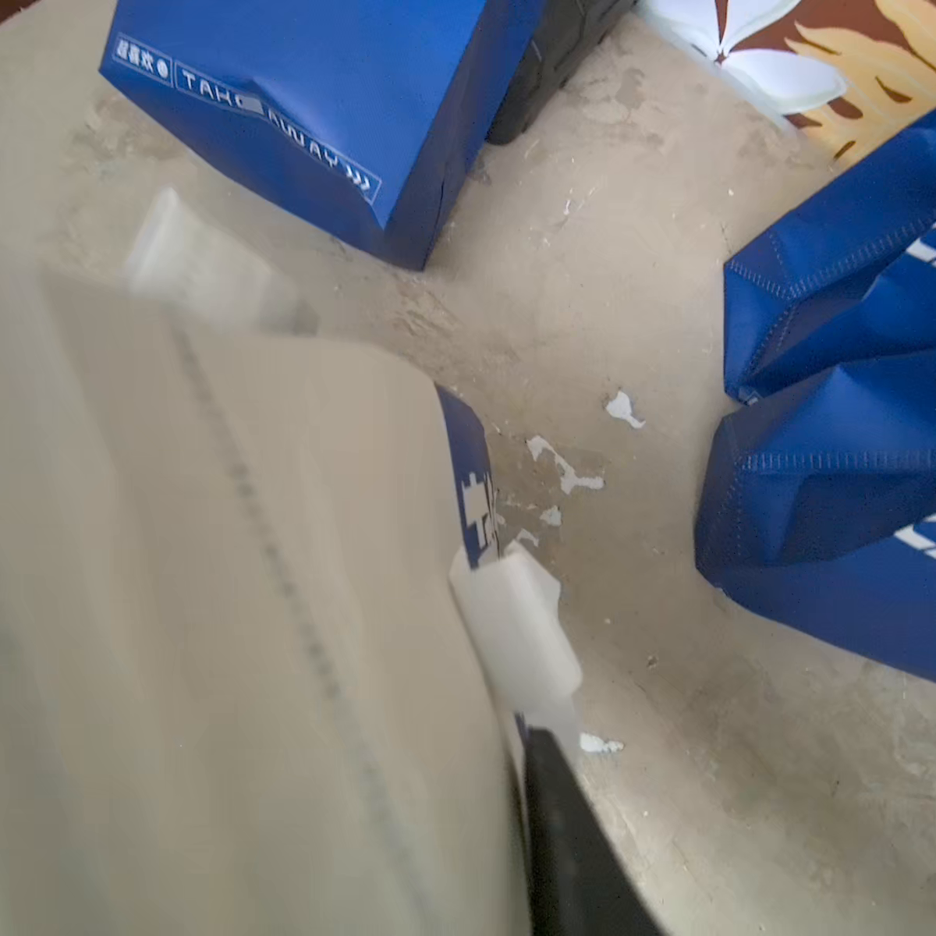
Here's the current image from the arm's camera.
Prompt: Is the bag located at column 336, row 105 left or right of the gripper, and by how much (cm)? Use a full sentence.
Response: Laterally, the bag located at column 336, row 105 lies away from the gripper tips by 6.7 centimetres left.

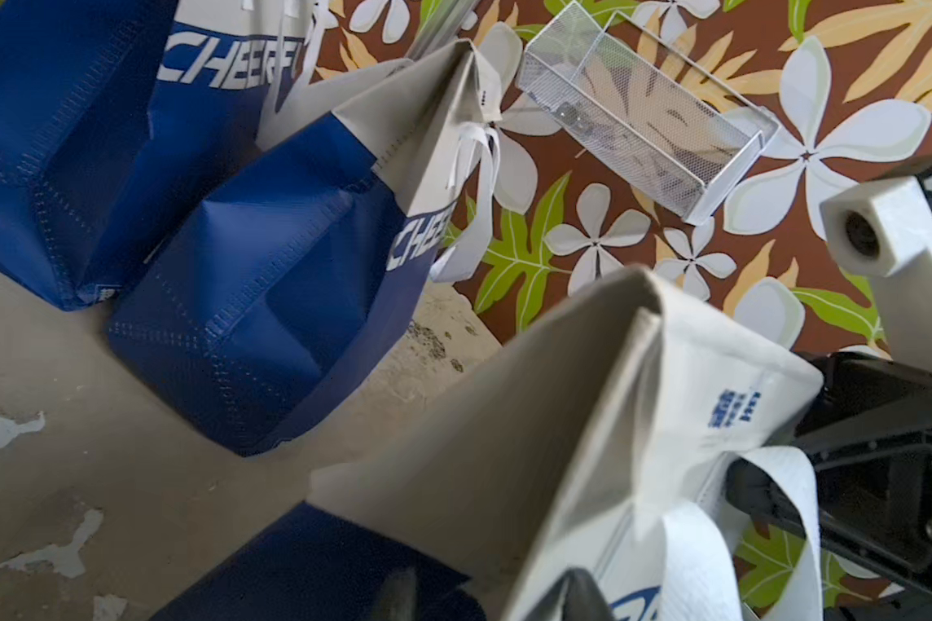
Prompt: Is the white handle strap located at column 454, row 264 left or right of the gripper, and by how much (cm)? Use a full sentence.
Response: Laterally, the white handle strap located at column 454, row 264 lies away from the gripper tips by 3.0 centimetres left.

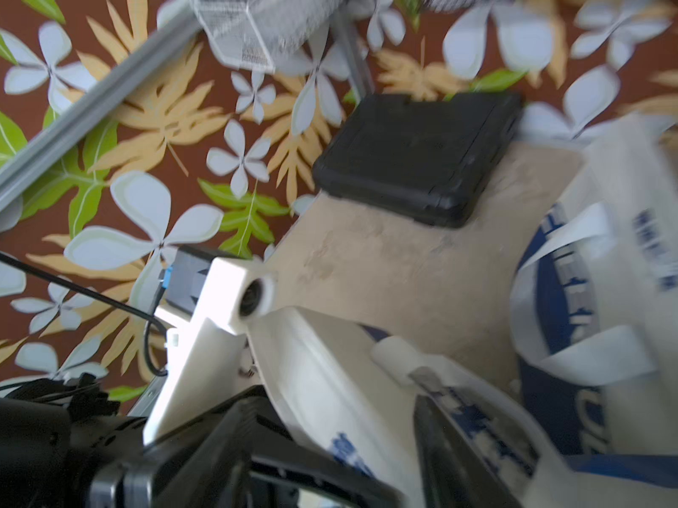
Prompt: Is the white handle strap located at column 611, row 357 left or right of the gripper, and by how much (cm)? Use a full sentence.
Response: Laterally, the white handle strap located at column 611, row 357 lies away from the gripper tips by 16.6 centimetres right.

